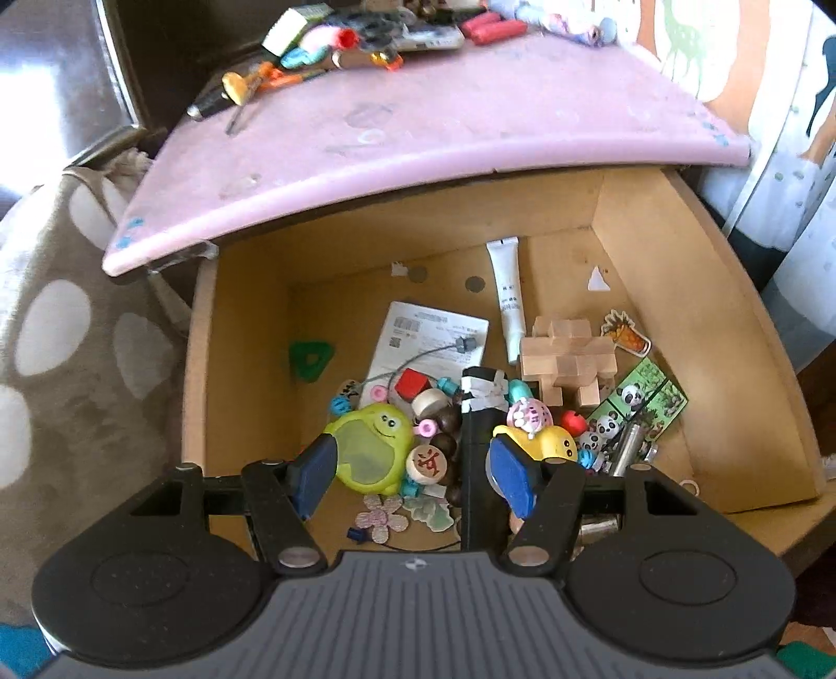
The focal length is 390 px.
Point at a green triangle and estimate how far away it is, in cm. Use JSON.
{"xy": [310, 361], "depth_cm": 36.3}
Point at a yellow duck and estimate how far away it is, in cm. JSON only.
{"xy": [544, 439], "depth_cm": 24.2}
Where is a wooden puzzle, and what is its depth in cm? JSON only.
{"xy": [567, 361], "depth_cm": 27.1}
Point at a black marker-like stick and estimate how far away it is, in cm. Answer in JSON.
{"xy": [478, 418], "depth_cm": 25.8}
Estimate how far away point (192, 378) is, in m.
0.209
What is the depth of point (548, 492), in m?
0.082
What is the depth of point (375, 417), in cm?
26.8
